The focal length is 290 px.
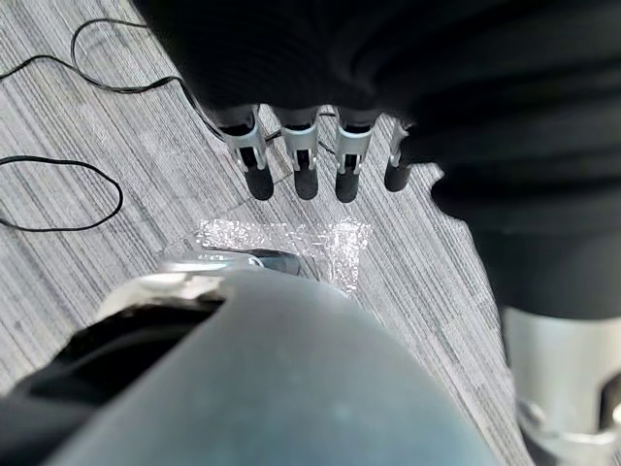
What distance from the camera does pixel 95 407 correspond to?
94mm

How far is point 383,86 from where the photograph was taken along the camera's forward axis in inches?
2.46

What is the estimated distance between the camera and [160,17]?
62 millimetres

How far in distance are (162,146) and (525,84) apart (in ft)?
2.207

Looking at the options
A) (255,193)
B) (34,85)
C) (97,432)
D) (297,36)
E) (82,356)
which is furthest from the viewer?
(34,85)

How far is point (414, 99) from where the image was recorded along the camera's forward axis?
0.061 m

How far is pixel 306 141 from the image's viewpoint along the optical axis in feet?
0.456

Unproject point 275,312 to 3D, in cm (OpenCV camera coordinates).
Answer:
(-2.5, 3.9, 16.4)

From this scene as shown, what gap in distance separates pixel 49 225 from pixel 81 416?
27.01 inches

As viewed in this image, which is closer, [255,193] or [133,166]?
[255,193]

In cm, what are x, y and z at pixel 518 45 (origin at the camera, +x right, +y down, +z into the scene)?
(3.1, -3.1, 4.6)

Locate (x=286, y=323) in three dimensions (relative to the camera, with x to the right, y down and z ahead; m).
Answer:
(-0.017, 0.043, 0.153)

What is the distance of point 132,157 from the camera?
59.3 centimetres

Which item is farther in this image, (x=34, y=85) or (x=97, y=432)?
(x=34, y=85)

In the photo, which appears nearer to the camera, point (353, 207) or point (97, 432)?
point (97, 432)

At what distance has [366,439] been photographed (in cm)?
10.1

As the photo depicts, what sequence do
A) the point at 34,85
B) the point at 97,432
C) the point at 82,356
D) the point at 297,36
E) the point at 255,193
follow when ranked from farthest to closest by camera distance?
the point at 34,85, the point at 255,193, the point at 82,356, the point at 97,432, the point at 297,36

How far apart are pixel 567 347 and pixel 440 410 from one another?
0.347ft

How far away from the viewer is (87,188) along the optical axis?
589 millimetres

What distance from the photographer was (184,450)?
8.0 cm

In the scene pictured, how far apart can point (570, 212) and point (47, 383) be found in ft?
0.520

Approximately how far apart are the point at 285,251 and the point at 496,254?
57.9 centimetres

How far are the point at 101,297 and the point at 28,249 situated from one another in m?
0.168
